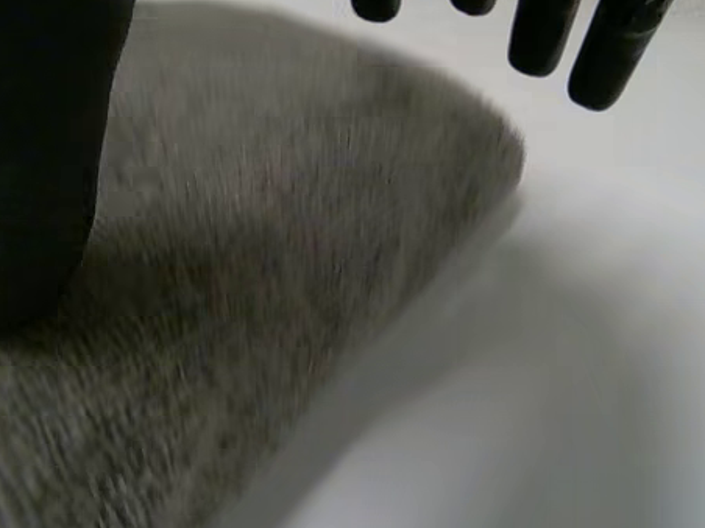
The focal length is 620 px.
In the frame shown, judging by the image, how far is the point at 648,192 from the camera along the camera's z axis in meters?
0.299

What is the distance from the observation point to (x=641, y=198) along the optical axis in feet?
0.963

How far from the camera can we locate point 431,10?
581 millimetres

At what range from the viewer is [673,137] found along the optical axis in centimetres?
35.0

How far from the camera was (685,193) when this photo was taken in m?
0.299

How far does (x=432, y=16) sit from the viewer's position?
567mm

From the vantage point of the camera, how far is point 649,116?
37.2cm
